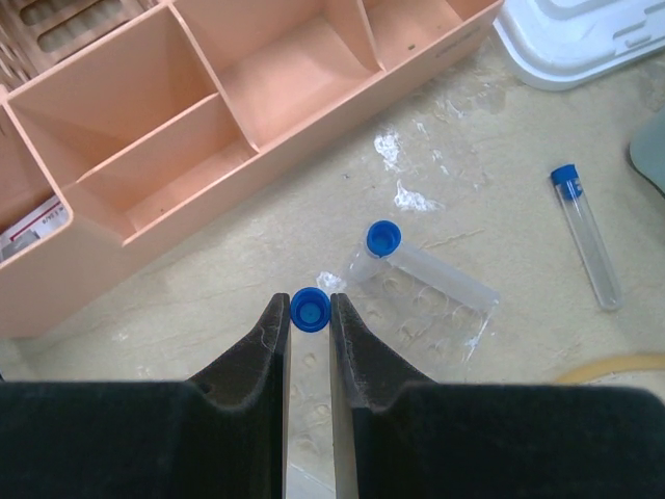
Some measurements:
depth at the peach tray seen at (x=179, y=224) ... 0.234 m
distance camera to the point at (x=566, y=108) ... 0.281 m
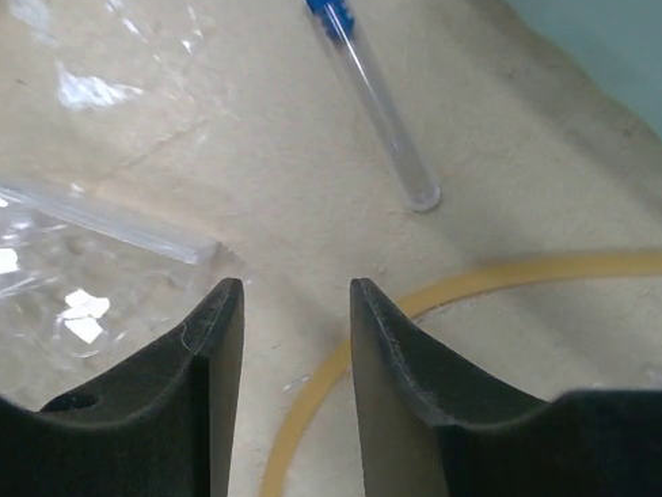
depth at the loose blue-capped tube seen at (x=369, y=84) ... 0.204 m
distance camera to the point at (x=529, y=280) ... 0.213 m
